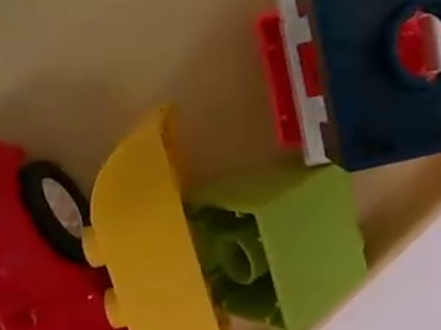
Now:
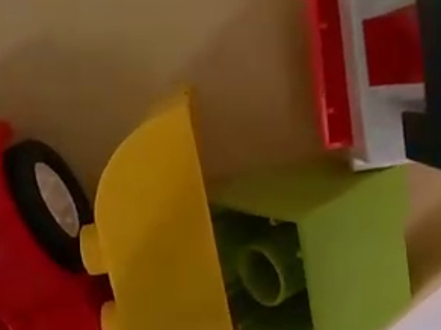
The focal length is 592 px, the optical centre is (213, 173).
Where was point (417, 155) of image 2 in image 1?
[330, 155]
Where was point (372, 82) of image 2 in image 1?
[308, 94]
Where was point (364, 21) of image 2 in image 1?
[298, 45]
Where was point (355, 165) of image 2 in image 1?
[306, 161]
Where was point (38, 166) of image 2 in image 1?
[45, 181]
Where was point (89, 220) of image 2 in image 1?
[88, 224]
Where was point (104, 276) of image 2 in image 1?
[104, 268]
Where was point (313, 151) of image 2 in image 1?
[277, 151]
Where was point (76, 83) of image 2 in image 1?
[73, 109]
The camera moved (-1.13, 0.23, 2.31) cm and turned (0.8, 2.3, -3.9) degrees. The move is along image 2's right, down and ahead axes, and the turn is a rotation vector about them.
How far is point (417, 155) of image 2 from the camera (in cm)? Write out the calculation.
Match in image 1: (330, 155)
Lens distortion: small
Without the rotation = (330, 155) rotated by (-0.8, -2.3, 3.9) degrees = (306, 170)
Parallax in x = 306 - 417 = -111 px
Pixels from centre = 306 - 213 = 93 px
Depth = (focal length * move right - pixels from centre * move ahead) / parallax = (592 * (-1.13) - 93 * 2.31) / (-111) = (-668.96 - 214.83) / (-111) = -883.79 / (-111) = 8.0 cm
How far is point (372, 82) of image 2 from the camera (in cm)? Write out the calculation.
Match in image 1: (308, 94)
Lens distortion: small
Without the rotation = (308, 94) rotated by (-0.8, -2.3, 3.9) degrees = (288, 109)
Parallax in x = 288 - 372 = -84 px
Pixels from centre = 288 - 213 = 75 px
Depth = (focal length * move right - pixels from centre * move ahead) / parallax = (592 * (-1.13) - 75 * 2.31) / (-84) = (-668.96 - 173.25) / (-84) = -842.21 / (-84) = 10.0 cm
